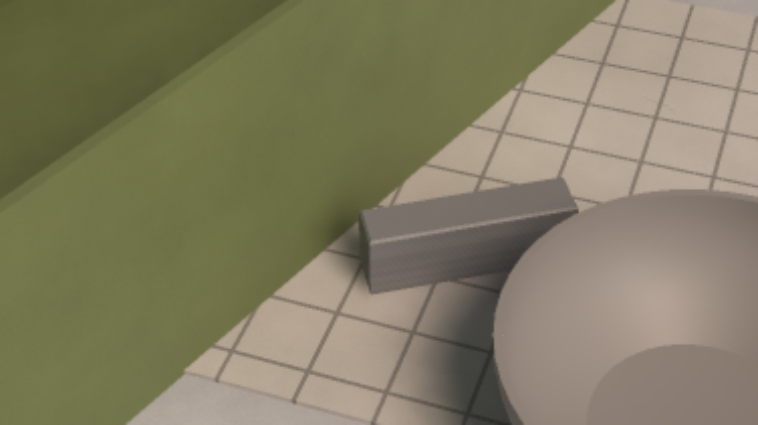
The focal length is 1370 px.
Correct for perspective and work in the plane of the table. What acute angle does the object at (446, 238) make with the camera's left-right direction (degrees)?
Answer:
13
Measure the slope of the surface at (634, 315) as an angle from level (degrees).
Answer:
38
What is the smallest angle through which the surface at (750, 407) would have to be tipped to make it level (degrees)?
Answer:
0
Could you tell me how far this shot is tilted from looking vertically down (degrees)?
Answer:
46
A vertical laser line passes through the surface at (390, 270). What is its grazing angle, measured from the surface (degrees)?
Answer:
0
